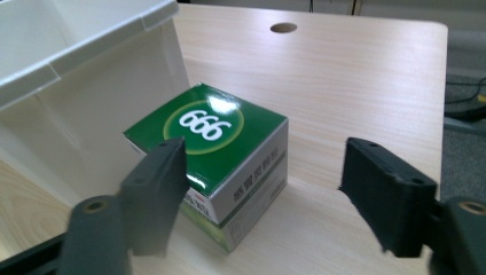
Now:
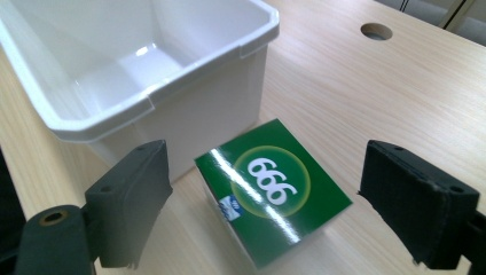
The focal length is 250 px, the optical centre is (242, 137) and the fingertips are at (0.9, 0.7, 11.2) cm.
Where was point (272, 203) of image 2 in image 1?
[209, 140]
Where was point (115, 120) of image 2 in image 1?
[12, 89]
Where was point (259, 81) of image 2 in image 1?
[177, 57]
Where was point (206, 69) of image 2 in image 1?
[112, 40]
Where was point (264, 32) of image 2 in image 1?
[163, 5]
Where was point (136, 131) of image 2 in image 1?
[47, 111]
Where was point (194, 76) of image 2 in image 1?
[99, 47]
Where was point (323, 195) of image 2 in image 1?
[258, 120]
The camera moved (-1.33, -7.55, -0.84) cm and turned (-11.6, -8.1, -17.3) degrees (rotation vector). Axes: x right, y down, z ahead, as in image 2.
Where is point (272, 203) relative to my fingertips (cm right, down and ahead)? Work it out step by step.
Same point in image 1: (209, 140)
Lens distortion: small
With the camera's turn undone = (209, 140) rotated by (11.6, 8.1, 17.3) degrees = (252, 85)
Parallax in y = 85 - 203 = -118 px
Pixels from centre = 85 - 137 = -52 px
Depth = (focal length * move down - pixels from centre * move ahead) / parallax = (250 * (-7.55) - (-52) * (-0.84)) / (-118) = (-1887.5 - 43.68) / (-118) = -1931.18 / (-118) = 16.4 cm
Right of the camera = (x - centre x) * depth / focal length = (272 - 242) * 16.4 / 250 = 2.0 cm
Down from the camera = (y - centre y) * depth / focal length = (203 - 137) * 16.4 / 250 = 4.3 cm
From the fingertips = (right, down, depth) - fingertips = (2.0, 4.3, 16.4) - (0.9, 0.7, 11.2) = (1.1, 3.6, 5.2) cm
If I closed now, would that point be between the fingertips? no
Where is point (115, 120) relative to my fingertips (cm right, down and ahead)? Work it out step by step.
Same point in image 1: (12, 89)
Lens distortion: small
With the camera's turn undone = (12, 89) rotated by (11.6, 8.1, 17.3) degrees = (84, -19)
Parallax in y = -19 - 120 = -139 px
Pixels from centre = -19 - 137 = -156 px
Depth = (focal length * move down - pixels from centre * move ahead) / parallax = (250 * (-7.55) - (-156) * (-0.84)) / (-139) = (-1887.5 - 131.04) / (-139) = -2018.54 / (-139) = 14.5 cm
Right of the camera = (x - centre x) * depth / focal length = (115 - 242) * 14.5 / 250 = -7.4 cm
Down from the camera = (y - centre y) * depth / focal length = (120 - 137) * 14.5 / 250 = -1.0 cm
From the fingertips = (right, down, depth) - fingertips = (-7.4, -1.0, 14.5) - (0.9, 0.7, 11.2) = (-8.3, -1.7, 3.3) cm
If I closed now, would that point be between the fingertips? no
